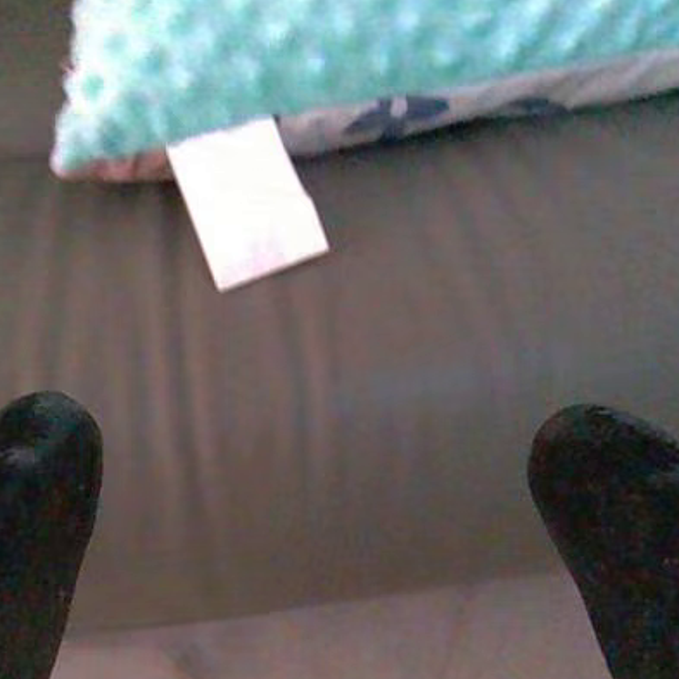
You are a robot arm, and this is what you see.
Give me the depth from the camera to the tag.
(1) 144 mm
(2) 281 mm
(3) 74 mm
(2)
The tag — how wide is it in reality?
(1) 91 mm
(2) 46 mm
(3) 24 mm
(2)
